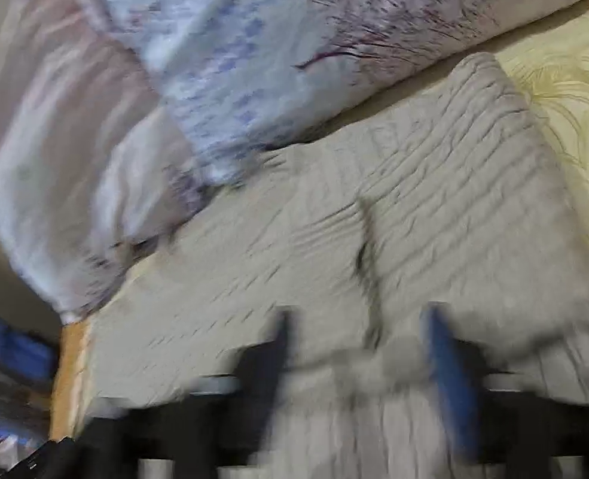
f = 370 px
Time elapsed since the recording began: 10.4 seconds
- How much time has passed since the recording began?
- 10.4 seconds have passed since the recording began.
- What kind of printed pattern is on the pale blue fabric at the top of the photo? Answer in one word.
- Floral
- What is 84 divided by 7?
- 84 divided by 7 is 12.
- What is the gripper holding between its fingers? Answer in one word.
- Nothing
- Tell me the distance between the spot at (442,113) and the garment @ (421,203). I need it in inches. Use a full sentence.
- The actual distance between the spot at (442,113) and the garment @ (421,203) is close to 2 inches.
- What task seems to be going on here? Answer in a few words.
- Folding clothes or fabric
